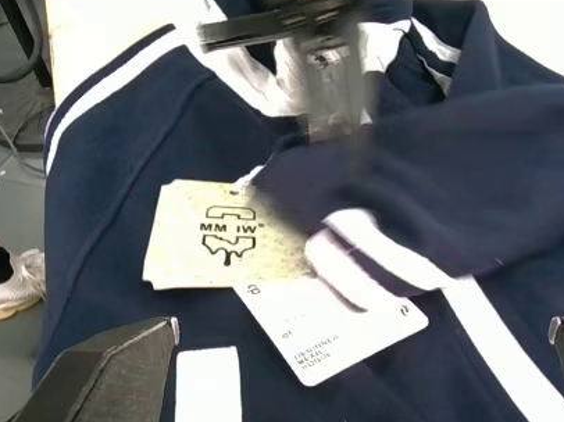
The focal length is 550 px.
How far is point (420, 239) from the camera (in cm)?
22.7
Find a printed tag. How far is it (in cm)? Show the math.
Pixel: (214, 238)
Edge pixels: (151, 235), (293, 230)
Size in the image = √((293 - 151)² + (235 - 230)²) = 142 px
True size ≈ 6.2 cm
Depth = focal length × true size / size in the image = 550 × 6.2 / 142 = 24.0 cm
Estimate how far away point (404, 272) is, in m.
0.220
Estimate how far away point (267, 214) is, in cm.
25.3
